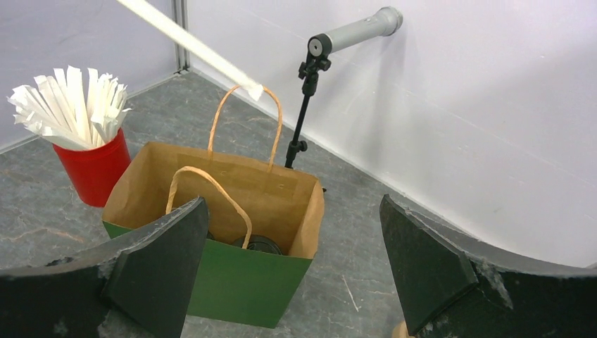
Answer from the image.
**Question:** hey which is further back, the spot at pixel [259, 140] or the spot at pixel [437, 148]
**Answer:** The spot at pixel [259, 140].

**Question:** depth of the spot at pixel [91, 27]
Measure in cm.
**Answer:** About 71.1cm.

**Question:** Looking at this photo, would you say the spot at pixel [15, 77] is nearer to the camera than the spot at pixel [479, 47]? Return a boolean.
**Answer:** False

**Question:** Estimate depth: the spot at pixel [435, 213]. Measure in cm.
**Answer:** About 76.5cm.

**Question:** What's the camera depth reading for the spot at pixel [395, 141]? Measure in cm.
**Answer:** About 73.2cm.

